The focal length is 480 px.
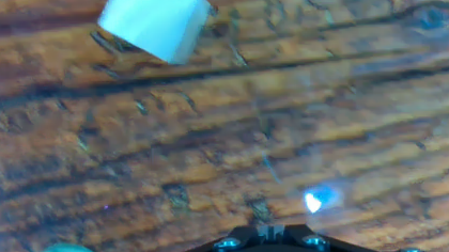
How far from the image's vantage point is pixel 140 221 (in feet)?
1.232

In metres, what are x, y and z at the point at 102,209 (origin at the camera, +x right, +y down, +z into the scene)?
(-0.091, 0.063, 0.376)

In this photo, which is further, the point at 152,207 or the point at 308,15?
the point at 152,207

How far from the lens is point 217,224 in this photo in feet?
1.220

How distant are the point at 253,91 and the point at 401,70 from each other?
11.0cm

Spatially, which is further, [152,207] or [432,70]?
[152,207]

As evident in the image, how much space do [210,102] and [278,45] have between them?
0.065 meters

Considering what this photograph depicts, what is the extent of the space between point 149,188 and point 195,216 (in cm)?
4.0

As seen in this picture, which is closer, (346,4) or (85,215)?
(346,4)

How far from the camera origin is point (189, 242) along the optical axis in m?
0.375

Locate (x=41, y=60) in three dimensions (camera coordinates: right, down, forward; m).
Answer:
(-0.131, -0.047, 0.362)

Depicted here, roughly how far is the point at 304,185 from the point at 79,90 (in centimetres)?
17.9

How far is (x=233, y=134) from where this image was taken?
0.360 meters

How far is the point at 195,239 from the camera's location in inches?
14.75

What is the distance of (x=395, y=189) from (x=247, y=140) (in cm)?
11.9

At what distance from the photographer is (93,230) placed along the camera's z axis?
1.243ft

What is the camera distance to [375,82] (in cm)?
34.6

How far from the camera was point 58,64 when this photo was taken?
0.362 metres

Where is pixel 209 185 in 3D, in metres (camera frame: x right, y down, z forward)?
(-0.011, 0.045, 0.368)

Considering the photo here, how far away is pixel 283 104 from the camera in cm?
35.4

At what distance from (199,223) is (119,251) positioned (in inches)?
2.52
